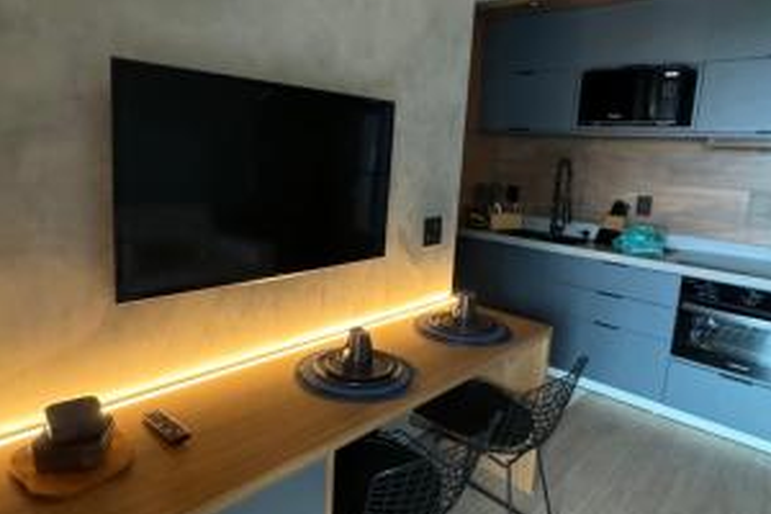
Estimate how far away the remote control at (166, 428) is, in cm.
122.8
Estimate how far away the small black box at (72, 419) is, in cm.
107.2
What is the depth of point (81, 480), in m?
1.037
